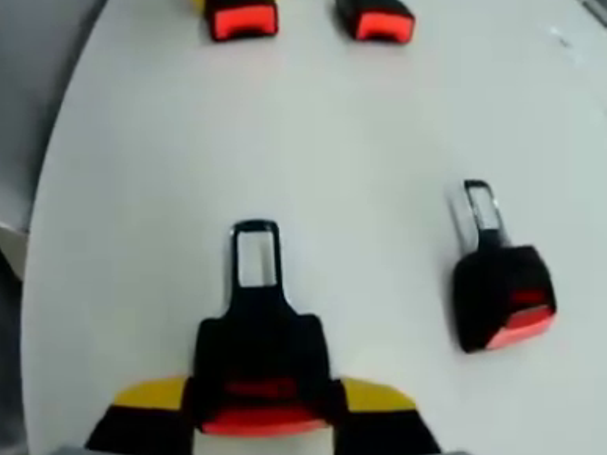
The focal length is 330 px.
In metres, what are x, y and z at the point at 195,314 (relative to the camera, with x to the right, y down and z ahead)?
(-0.047, 0.039, 0.137)

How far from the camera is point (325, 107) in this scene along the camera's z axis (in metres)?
0.195

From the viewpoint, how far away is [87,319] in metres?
0.128

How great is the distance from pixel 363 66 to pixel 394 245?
0.135 metres

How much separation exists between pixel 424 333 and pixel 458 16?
340 millimetres

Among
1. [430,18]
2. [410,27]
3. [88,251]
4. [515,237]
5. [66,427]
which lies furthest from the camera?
[430,18]

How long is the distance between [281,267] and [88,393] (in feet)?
0.359

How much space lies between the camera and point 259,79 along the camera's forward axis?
20.1 centimetres

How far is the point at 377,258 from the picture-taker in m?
0.159

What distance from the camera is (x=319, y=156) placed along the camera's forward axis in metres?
0.179

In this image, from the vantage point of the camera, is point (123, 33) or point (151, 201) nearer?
point (151, 201)

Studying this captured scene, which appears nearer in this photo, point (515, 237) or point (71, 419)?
point (71, 419)

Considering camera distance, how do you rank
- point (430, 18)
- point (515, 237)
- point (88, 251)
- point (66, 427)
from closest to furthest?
point (66, 427)
point (88, 251)
point (515, 237)
point (430, 18)

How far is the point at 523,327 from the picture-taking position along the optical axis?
4.70 inches

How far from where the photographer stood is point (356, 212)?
0.167m

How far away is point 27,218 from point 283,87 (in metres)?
0.180

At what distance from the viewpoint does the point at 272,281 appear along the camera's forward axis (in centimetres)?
14.7

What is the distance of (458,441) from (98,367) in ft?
0.580

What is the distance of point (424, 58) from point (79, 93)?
268mm

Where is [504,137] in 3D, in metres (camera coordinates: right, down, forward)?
(0.153, -0.066, 0.209)

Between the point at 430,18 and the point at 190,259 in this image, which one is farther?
the point at 430,18

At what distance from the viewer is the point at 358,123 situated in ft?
0.632

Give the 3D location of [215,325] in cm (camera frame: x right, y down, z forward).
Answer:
(-3.3, 3.8, 12.2)
